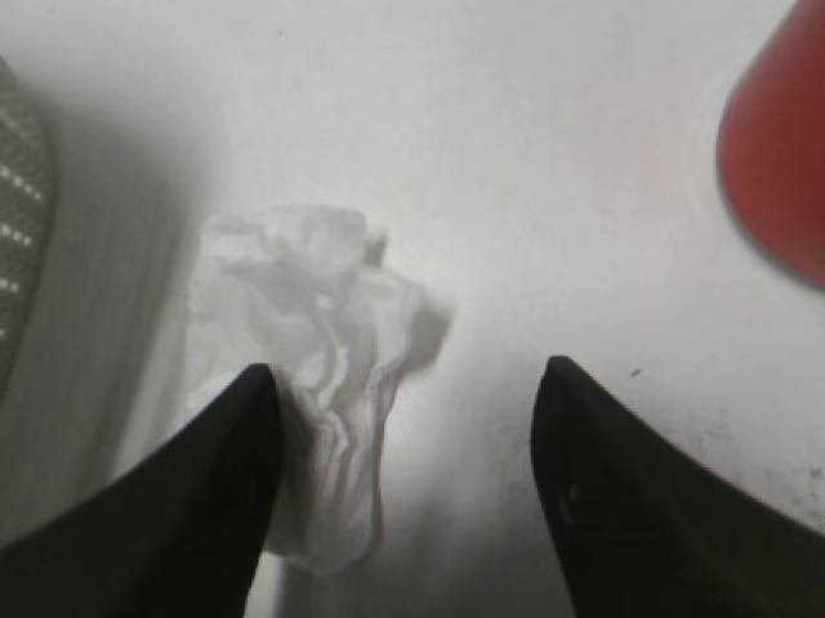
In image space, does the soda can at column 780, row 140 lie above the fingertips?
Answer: Yes.
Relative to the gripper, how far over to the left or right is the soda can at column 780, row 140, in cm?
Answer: Approximately 5.8 cm right.
